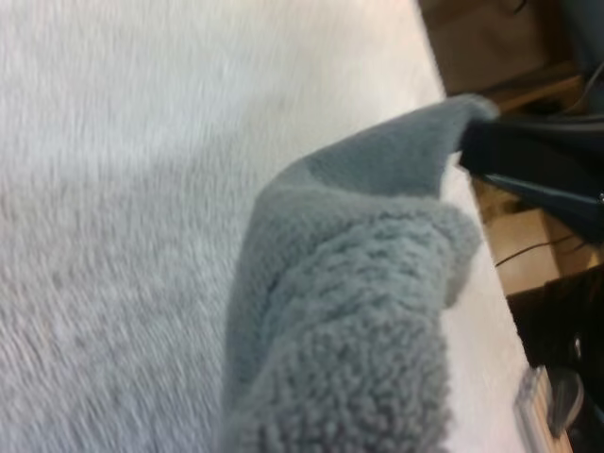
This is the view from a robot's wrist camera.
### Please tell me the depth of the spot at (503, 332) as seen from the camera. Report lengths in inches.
It's 19.0 in away.

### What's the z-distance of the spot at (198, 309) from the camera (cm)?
Looks like 21.0 cm.

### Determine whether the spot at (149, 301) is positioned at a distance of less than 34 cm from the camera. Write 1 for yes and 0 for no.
1

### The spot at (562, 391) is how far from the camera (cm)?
Looks like 55.8 cm.

